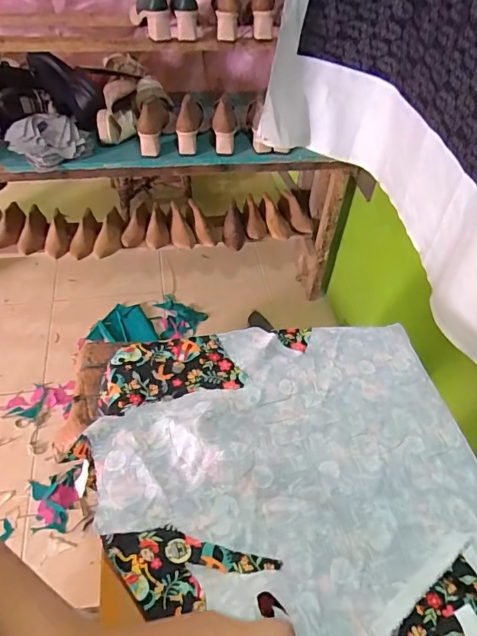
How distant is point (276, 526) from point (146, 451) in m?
0.184

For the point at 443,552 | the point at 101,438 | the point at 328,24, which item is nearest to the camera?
the point at 443,552

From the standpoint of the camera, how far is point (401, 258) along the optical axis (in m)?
1.461

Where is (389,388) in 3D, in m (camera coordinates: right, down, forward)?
(0.225, 0.106, 0.690)

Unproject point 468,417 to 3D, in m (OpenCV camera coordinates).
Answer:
(0.486, 0.211, 0.972)

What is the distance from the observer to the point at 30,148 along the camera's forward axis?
1.209 meters

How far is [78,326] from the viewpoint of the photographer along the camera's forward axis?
1.594 metres

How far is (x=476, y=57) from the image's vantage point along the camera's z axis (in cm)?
84.8

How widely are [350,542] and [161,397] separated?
30.1 centimetres

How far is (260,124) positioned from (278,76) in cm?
12.8

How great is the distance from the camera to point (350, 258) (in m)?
1.594

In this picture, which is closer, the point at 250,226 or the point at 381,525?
the point at 381,525

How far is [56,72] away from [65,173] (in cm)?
28.7

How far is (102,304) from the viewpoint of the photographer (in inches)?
66.61

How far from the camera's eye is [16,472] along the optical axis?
1.275 meters

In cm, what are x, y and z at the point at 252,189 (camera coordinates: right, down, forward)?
(6.8, -63.5, 234.4)

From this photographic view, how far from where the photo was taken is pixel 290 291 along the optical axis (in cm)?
180.3

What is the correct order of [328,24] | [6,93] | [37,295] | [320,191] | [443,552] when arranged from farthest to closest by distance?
[37,295]
[320,191]
[6,93]
[328,24]
[443,552]

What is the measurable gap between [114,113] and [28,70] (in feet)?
0.936

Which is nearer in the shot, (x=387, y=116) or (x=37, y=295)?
(x=387, y=116)

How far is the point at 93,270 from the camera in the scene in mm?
1684

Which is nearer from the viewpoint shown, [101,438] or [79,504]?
[101,438]

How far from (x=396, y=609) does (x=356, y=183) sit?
3.799 feet
